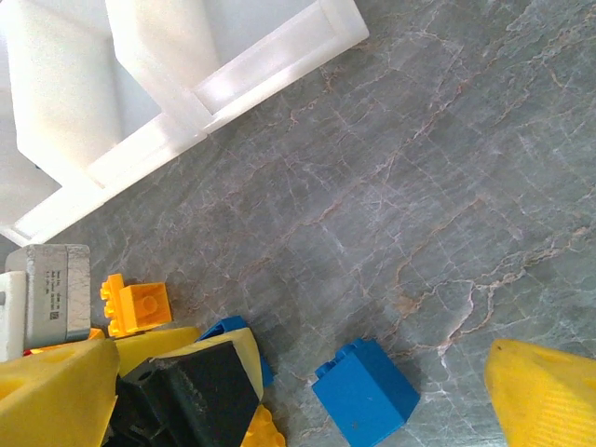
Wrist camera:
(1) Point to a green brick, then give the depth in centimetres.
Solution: No green brick in view, so I can't say.
(2) What is the depth value of the smooth blue brick seen at 363,391 in centimetres? Tell me briefly.
Solution: That's 17.2 centimetres.
